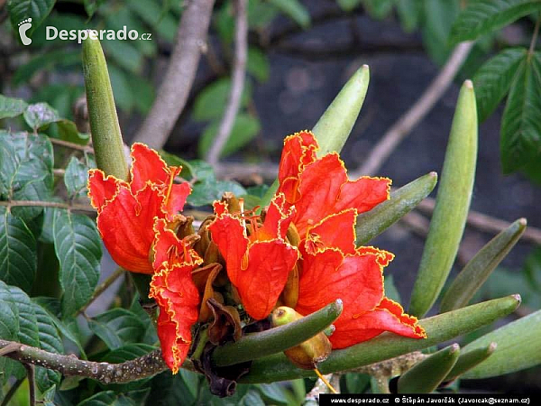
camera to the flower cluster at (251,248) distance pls 70.5 cm
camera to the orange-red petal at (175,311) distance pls 70.8 cm
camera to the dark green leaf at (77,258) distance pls 89.9 cm
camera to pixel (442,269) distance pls 88.7 cm
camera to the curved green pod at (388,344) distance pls 72.4 cm
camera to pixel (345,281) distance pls 72.2 cm
